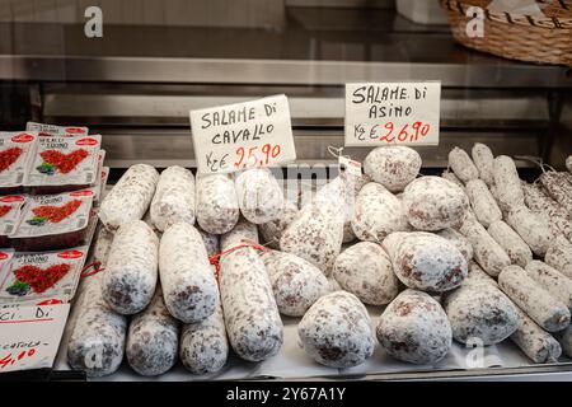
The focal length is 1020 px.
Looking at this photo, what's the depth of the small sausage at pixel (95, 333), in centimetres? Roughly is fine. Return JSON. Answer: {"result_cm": 134}
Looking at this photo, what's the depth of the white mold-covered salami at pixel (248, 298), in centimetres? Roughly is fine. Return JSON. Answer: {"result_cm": 139}
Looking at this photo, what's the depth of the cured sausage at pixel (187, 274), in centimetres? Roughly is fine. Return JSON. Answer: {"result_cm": 134}
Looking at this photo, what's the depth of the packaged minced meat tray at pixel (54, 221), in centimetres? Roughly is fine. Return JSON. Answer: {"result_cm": 160}
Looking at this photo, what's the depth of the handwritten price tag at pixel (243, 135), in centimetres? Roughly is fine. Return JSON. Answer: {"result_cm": 156}
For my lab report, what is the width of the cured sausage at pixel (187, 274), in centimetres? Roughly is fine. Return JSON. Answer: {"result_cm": 7}
